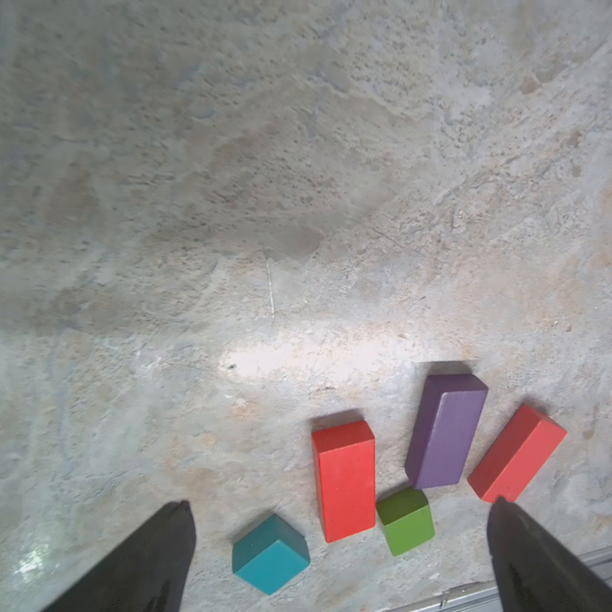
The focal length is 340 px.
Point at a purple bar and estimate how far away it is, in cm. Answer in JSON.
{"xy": [446, 430], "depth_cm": 17.4}
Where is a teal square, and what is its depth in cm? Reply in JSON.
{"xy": [270, 554], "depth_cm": 17.2}
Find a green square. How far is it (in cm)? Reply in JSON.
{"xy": [405, 521], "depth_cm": 19.4}
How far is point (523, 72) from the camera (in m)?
0.13
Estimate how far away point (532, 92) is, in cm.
13.6
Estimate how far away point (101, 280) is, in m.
0.12
